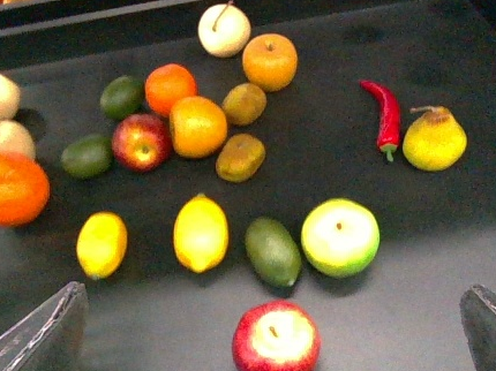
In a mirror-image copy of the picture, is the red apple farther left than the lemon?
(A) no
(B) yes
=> B
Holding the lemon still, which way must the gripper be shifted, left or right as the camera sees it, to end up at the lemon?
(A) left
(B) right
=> A
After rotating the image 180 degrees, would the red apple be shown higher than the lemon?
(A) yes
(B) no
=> A
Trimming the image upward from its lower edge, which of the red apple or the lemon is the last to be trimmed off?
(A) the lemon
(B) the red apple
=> A
